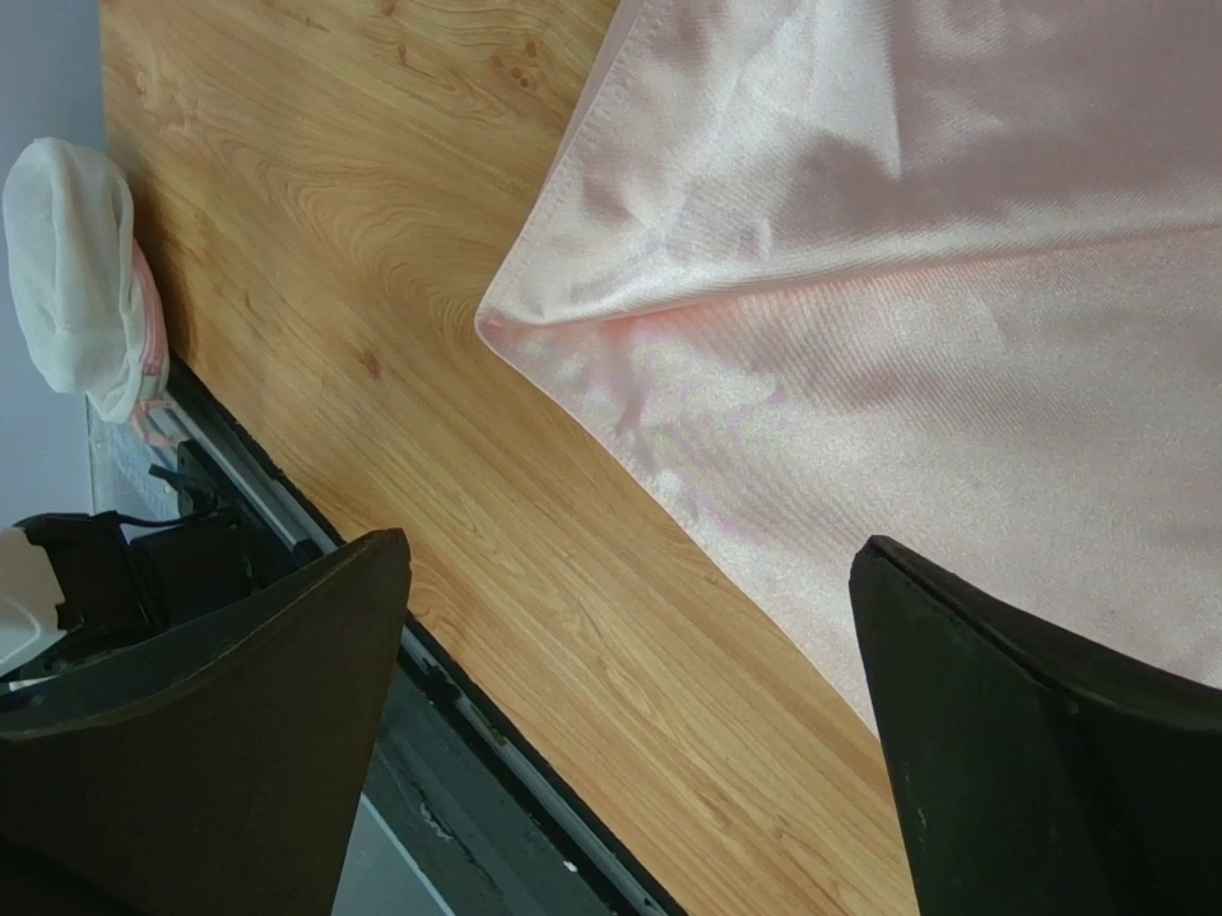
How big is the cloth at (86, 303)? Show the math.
Actual size: about 18.7 cm
Opposite edges: (45, 137), (116, 422)
Apparent size = sqrt((116 - 45)^2 + (422 - 137)^2) = 294 px
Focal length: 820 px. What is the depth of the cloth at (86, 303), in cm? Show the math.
Depth = focal length * actual size / apparent size = 820 * 18.7 / 294 = 52.2 cm
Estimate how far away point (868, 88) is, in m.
0.212
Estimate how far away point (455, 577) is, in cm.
39.6
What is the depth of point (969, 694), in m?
0.097
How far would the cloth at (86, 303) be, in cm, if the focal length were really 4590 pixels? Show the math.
Depth = focal length * actual size / apparent size = 4590 * 18.7 / 294 = 291.9 cm
